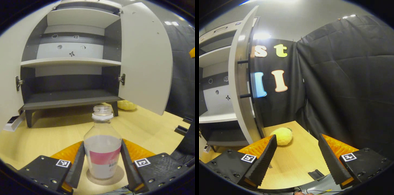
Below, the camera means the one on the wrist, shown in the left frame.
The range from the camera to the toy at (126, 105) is 0.475m.
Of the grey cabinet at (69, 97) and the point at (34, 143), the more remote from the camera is the grey cabinet at (69, 97).
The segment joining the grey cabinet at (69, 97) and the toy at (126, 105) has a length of 0.312m.
